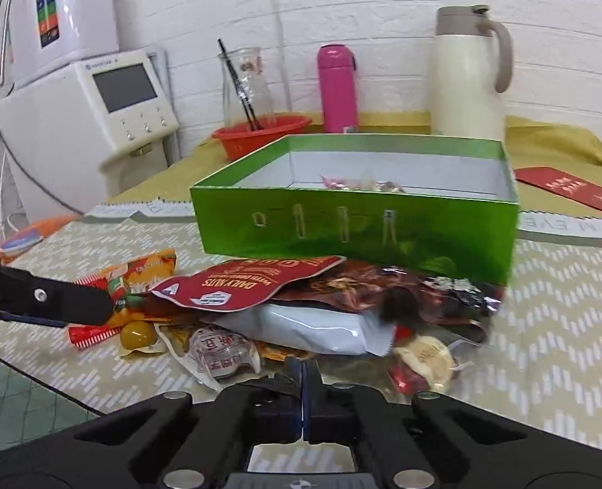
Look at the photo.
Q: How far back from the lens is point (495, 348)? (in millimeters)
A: 212 mm
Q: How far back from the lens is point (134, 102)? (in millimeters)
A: 737 mm
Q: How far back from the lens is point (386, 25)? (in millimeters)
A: 630 mm
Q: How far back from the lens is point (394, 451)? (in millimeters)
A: 63 mm
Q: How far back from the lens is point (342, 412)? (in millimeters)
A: 90 mm
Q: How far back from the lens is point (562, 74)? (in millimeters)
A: 546 mm
